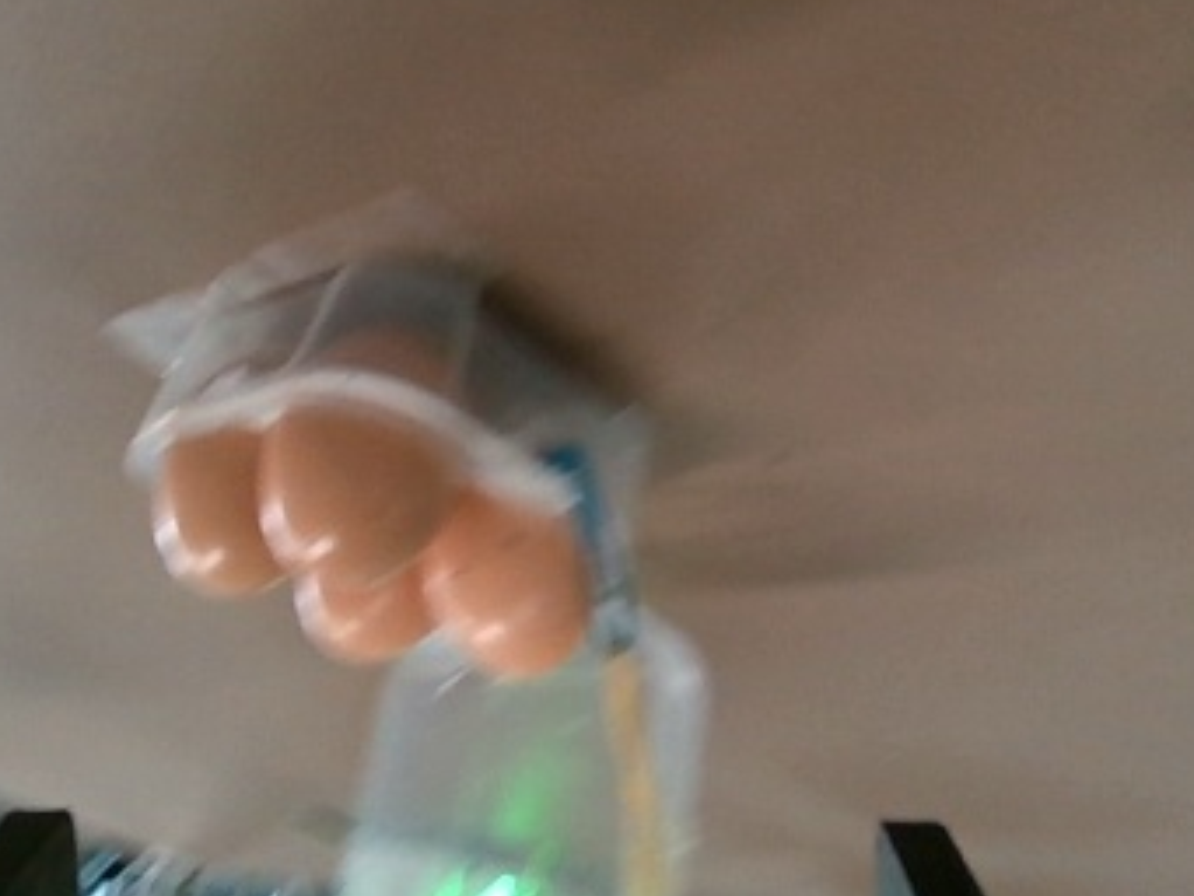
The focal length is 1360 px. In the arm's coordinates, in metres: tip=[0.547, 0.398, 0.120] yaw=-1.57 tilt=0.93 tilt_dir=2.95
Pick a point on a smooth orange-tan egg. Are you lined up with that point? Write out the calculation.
Smooth orange-tan egg: at (505, 568)
Spot straight below the gripper: (694, 80)
Offset right in the picture ≈ -0.024 m
Offset up in the picture ≈ -0.112 m
Picture right, in the arm's axes = (cos(yaw), sin(yaw)) = (cos(-1.57), sin(-1.57)) = (0.001, -1.000)
Picture up, in the arm's axes = (-sin(yaw), cos(yaw)) = (1.000, 0.001)
Move = offset right · picture right + offset up · picture up = -0.024 · (0.001, -1.000) + (-0.112) · (1.000, 0.001) = (-0.112, 0.024) m
Target = tip + move = (0.547, 0.398) + (-0.112, 0.024) = (0.435, 0.422) m
Distance to move = √((-0.112)² + 0.024²) = 0.115 m
Lined up (within 0.02 m)? 0.115 ≥ 0.02, so no
